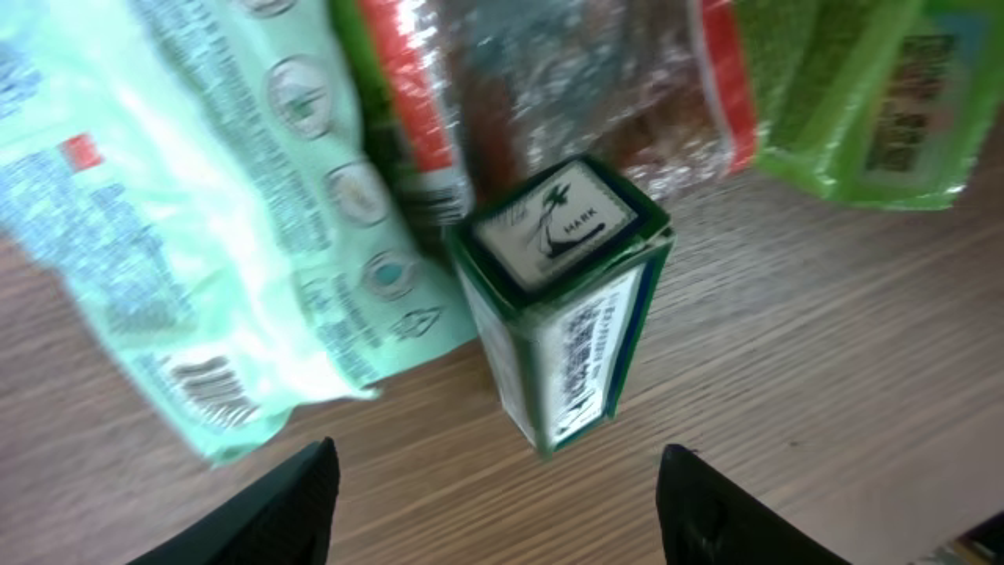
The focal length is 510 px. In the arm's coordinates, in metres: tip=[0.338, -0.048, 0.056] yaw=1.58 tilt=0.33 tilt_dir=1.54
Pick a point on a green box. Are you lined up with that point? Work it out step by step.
Green box: pixel (559, 253)
Going straight down, the gripper lands at: (448, 360)
Gap right in the picture ~ 0.014 m
Gap up in the picture ~ 0.039 m
Picture right, in the arm's axes = (cos(yaw), sin(yaw)) = (cos(1.58), sin(1.58)) = (-0.009, 1.000)
Picture up, in the arm's axes = (-sin(yaw), cos(yaw)) = (-1.000, -0.009)
Move = gap right * picture right + gap up * picture up = 0.014 * (-0.009, 1.000) + 0.039 * (-1.000, -0.009) = (-0.039, 0.014) m
Goal = tip + move = (0.338, -0.048) + (-0.039, 0.014) = (0.299, -0.034) m
Distance to move = sqrt((-0.039)**2 + 0.014**2) = 0.041 m
Lined up (within 0.02 m)? 0.041 >= 0.02, so no
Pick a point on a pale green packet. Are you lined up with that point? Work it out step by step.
Pale green packet: pixel (134, 209)
Going straight down, the gripper lands at: (448, 360)
Gap right in the picture ~ -0.057 m
Gap up in the picture ~ 0.045 m
Picture right, in the arm's axes = (cos(yaw), sin(yaw)) = (cos(1.58), sin(1.58)) = (-0.009, 1.000)
Picture up, in the arm's axes = (-sin(yaw), cos(yaw)) = (-1.000, -0.009)
Move = gap right * picture right + gap up * picture up = -0.057 * (-0.009, 1.000) + 0.045 * (-1.000, -0.009) = (-0.044, -0.057) m
Goal = tip + move = (0.338, -0.048) + (-0.044, -0.057) = (0.294, -0.105) m
Distance to move = sqrt((-0.044)**2 + (-0.057)**2) = 0.072 m
Lined up (within 0.02 m)? 0.072 >= 0.02, so no
